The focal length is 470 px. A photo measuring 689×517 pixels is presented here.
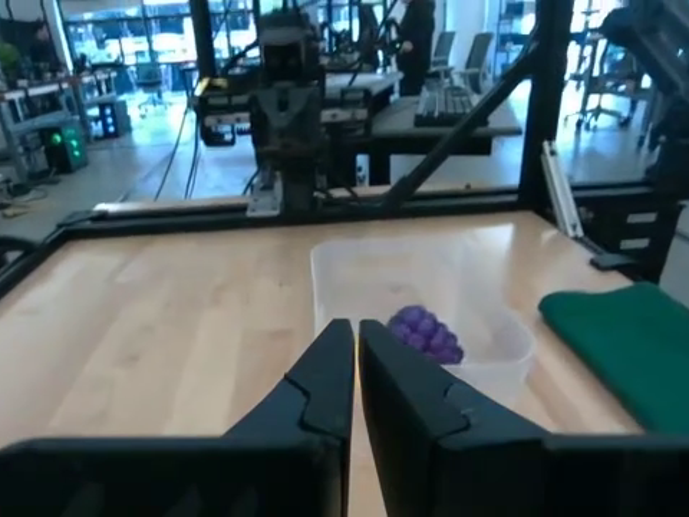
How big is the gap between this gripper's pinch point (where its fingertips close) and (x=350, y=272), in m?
0.340

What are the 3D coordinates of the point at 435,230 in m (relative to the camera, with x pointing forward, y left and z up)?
(0.673, -0.128, 0.040)

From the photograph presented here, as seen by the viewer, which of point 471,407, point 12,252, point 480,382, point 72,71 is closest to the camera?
point 471,407

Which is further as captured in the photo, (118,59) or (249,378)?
(118,59)

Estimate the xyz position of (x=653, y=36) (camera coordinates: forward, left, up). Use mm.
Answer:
(778, -497, 357)

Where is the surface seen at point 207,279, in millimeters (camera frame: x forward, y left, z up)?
(554, 167, -25)

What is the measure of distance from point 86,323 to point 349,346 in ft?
1.537

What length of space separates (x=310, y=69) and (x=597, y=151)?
4.132m

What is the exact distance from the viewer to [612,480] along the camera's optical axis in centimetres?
3.7

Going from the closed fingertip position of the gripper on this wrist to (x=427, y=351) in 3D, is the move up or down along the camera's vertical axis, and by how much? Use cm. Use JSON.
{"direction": "down", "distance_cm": 5.1}

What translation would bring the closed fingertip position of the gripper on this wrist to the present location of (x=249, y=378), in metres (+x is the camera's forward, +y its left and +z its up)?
(0.275, 0.084, -0.081)

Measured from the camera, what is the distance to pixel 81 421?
341 mm

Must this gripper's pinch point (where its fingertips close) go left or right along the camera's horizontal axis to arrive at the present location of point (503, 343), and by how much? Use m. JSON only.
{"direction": "right", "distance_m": 0.108}

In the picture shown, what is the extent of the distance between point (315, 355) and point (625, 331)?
40.5 centimetres

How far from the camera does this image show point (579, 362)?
0.395 m

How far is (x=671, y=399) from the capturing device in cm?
33.6

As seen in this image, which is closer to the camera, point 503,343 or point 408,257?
point 503,343

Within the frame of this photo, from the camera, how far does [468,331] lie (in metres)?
0.408

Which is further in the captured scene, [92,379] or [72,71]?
[72,71]

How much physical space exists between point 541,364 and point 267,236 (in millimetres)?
407

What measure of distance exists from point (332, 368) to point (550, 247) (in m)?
0.594

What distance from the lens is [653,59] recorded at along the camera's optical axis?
76.9cm

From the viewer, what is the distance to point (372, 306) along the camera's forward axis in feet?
1.561

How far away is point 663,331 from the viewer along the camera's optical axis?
40.4 centimetres

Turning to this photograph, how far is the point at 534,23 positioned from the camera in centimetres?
64.2

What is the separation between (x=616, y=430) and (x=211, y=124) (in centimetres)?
44.5

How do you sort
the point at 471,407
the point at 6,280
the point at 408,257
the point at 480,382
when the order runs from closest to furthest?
the point at 471,407 < the point at 480,382 < the point at 408,257 < the point at 6,280
